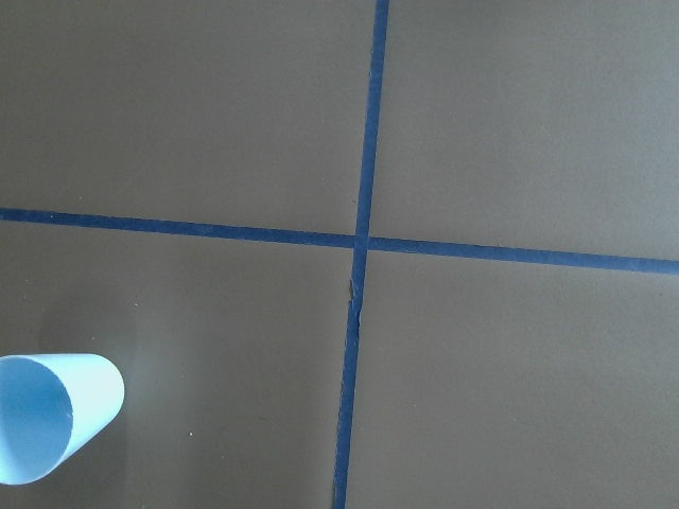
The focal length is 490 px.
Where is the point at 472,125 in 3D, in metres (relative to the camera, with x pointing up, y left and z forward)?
(0.097, -0.101, 0.376)

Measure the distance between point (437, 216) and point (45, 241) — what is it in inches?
12.13

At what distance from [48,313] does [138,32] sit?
0.770 feet

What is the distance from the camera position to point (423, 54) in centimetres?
38.1

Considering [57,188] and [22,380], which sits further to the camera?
[57,188]

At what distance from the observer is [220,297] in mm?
377

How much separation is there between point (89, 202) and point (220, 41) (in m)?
0.164

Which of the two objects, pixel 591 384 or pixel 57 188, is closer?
pixel 591 384

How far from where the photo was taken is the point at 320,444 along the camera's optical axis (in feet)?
1.204

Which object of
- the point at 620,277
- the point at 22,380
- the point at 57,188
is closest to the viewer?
the point at 22,380

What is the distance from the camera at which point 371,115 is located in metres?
0.380

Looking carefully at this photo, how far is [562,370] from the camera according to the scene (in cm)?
36.1

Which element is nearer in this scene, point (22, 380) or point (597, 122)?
point (22, 380)

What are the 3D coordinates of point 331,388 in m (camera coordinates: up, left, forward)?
(-0.102, 0.007, 0.369)

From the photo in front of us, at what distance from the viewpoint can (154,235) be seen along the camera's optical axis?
15.07 inches

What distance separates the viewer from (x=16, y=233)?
0.388 metres

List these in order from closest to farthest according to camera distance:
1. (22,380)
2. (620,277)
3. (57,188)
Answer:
(22,380) → (620,277) → (57,188)

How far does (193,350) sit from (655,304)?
13.65 inches

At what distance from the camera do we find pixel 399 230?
1.226 feet

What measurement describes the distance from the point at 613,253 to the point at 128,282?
1.210 feet

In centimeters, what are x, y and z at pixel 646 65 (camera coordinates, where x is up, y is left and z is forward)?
(14.3, -23.3, 37.2)

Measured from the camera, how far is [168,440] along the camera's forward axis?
373 mm

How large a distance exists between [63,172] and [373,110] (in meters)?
0.251
